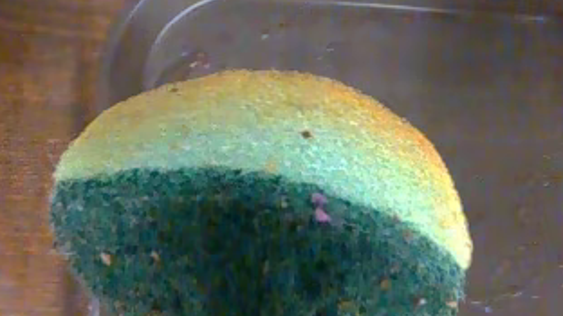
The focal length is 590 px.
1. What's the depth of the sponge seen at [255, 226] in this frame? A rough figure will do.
The camera sees the sponge seen at [255, 226] at a depth of 7 cm.
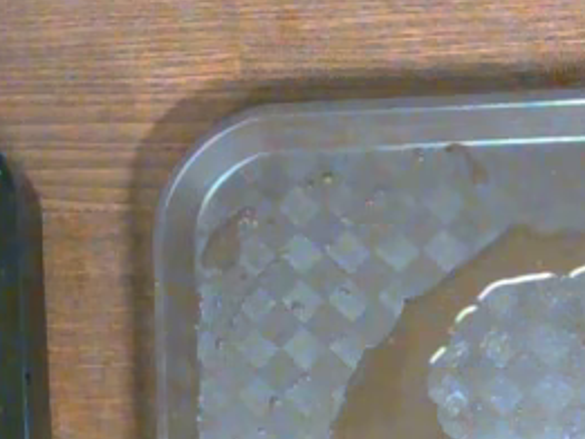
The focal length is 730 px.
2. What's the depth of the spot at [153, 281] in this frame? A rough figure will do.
The camera sees the spot at [153, 281] at a depth of 28 cm.
